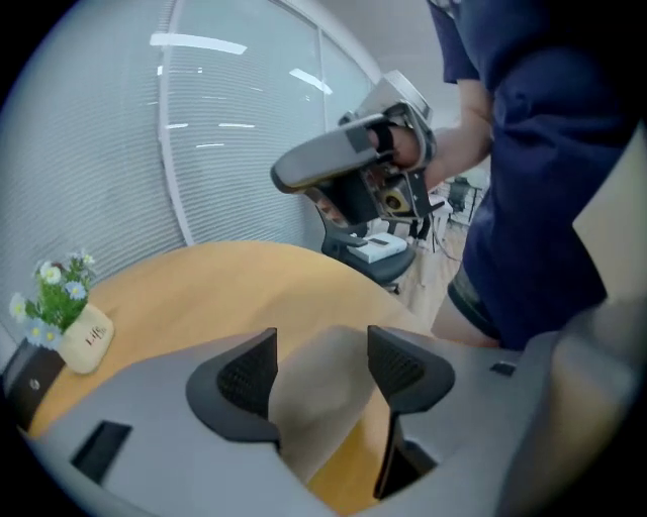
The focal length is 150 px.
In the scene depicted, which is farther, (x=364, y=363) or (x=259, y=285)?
(x=259, y=285)

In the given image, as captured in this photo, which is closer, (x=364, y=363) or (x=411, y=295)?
(x=364, y=363)

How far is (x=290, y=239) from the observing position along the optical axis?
108.1cm

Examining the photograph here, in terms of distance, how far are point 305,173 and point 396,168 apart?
0.342 ft

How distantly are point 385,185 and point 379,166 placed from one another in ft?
0.073

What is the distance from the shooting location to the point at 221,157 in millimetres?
573

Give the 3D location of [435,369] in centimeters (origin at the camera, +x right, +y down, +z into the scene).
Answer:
(4.0, 4.0, 3.9)

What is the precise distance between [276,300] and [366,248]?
0.793 metres

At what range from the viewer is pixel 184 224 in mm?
514

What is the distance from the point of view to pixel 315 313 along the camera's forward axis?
0.218 metres

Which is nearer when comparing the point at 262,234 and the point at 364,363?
the point at 364,363

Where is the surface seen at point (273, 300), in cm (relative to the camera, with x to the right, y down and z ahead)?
(-8.1, 7.6, 24.2)

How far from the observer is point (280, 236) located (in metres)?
1.003

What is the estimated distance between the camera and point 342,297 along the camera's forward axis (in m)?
0.247

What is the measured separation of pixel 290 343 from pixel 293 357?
20 millimetres

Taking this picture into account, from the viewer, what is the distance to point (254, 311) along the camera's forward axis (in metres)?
0.219

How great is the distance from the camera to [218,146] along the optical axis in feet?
1.784

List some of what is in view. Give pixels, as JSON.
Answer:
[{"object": "taupe oval glasses case", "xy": [314, 404]}]
